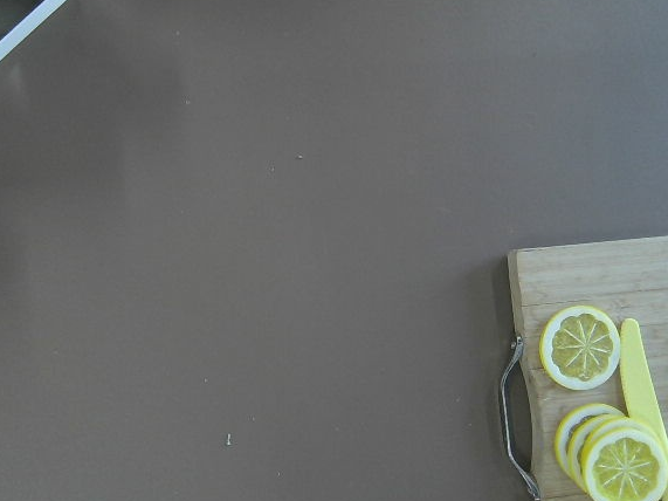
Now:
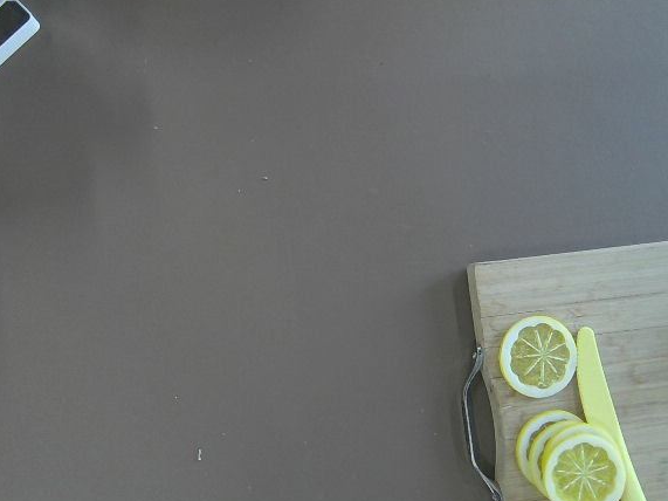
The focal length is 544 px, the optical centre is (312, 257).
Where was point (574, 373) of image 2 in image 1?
[618, 366]
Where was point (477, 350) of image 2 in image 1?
[517, 339]
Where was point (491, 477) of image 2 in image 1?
[528, 469]
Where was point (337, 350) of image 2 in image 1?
[371, 336]
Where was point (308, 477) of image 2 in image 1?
[339, 465]
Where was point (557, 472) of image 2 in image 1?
[598, 467]
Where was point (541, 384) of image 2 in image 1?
[582, 376]
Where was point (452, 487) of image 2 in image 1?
[486, 479]
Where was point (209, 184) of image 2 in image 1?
[242, 162]
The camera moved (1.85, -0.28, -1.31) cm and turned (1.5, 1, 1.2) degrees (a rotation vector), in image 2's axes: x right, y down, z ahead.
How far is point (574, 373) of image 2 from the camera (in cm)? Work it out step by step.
In image 1: (618, 366)
Lens distortion: small
Corrected for the turn = (618, 366) rotated by (-1.5, -1, -1.2) degrees = (610, 373)
Disparity in x = 610 - 574 = 36 px
Pixels from centre = 610 - 312 = 298 px
Depth = (focal length × move right - pixels from centre × move ahead) / disparity = (544 × 1.85 - 298 × (-1.31)) / 36 = (1006.4 - (-390.38)) / 36 = 1396.78 / 36 = 38.8 cm
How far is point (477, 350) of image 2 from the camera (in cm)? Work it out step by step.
In image 1: (517, 339)
Lens distortion: small
Corrected for the turn = (517, 339) rotated by (-1.5, -1, -1.2) degrees = (509, 349)
Disparity in x = 509 - 477 = 32 px
Pixels from centre = 509 - 312 = 197 px
Depth = (focal length × move right - pixels from centre × move ahead) / disparity = (544 × 1.85 - 197 × (-1.31)) / 32 = (1006.4 - (-258.07)) / 32 = 1264.47 / 32 = 39.5 cm
